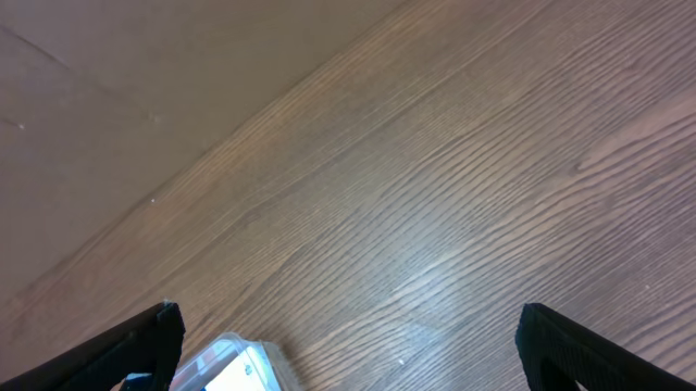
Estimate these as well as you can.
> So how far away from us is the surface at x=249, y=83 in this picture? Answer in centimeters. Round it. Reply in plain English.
In this image, the depth of the surface at x=249, y=83 is roughly 54 centimeters.
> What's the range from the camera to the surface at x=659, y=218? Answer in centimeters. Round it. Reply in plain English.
Seen from the camera, the surface at x=659, y=218 lies at a depth of 37 centimeters.
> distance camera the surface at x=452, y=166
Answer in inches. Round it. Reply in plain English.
From where the picture was taken, the surface at x=452, y=166 is about 18 inches away.
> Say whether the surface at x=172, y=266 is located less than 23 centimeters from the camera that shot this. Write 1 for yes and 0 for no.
0
